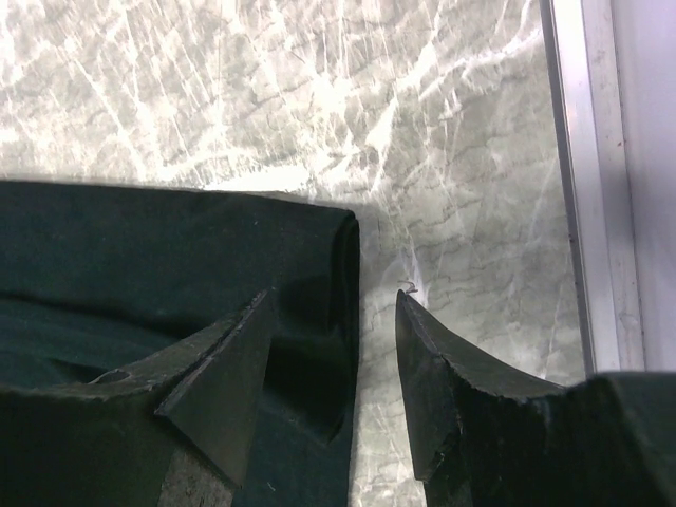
Could you estimate how far the spot at pixel (537, 184) is from the camera? Use cm. No need to be exact. Number only.
=> 15
Would you say the spot at pixel (333, 429) or the spot at pixel (162, 458) is farther from the camera?
=> spot at pixel (333, 429)
depth of the spot at pixel (177, 73)
Use cm. No need to be exact. Number only.
=> 17
Estimate the distance from the camera to the spot at pixel (58, 299). Use cm. No need to be exact. Number only.
=> 20
What distance is the spot at pixel (424, 44) from the camera at? Use cm. No need to be exact. Number only.
=> 15
i need the depth for the spot at pixel (428, 166)
Use cm. No need to be exact. Number only.
=> 16
What's the spatial distance between the spot at pixel (58, 299) and the spot at pixel (177, 73)? Use cm. No need to be exact. Number only.
=> 12
Between the spot at pixel (333, 429) and the spot at pixel (162, 458), what's the distance? Use cm. No need to be exact. Number only.
=> 11
